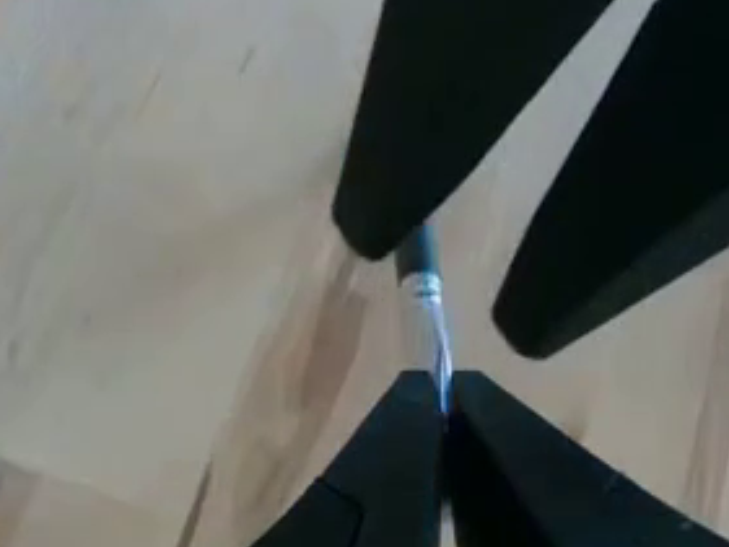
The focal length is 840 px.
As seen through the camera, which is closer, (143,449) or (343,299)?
(143,449)

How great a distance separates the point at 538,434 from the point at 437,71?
0.132 feet

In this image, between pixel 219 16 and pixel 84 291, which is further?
pixel 219 16

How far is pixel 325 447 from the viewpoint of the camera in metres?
0.200

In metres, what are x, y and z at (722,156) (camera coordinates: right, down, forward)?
(0.047, -0.015, 0.110)

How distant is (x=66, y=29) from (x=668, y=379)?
0.591 feet

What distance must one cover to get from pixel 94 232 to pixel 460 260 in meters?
0.091

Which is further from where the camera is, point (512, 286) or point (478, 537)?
point (512, 286)

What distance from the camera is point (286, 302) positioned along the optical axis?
0.205 metres

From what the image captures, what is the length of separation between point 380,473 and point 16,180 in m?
0.149

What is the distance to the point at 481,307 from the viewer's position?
21.9 centimetres

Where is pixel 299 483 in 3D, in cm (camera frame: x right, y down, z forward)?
(-1.5, 4.9, 19.7)

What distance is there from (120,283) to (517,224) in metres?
0.104

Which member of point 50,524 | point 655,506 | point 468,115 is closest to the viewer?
point 655,506

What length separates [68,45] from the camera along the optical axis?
204 mm

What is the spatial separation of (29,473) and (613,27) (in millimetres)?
199

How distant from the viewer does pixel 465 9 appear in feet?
0.292

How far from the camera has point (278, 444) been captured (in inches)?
7.77

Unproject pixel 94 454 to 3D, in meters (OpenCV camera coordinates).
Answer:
(-0.059, 0.040, 0.186)

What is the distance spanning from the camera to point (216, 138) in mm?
210

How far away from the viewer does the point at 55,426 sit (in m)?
0.185

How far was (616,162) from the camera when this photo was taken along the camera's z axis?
12.2 cm

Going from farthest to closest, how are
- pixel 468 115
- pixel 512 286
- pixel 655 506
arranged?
pixel 512 286 → pixel 468 115 → pixel 655 506
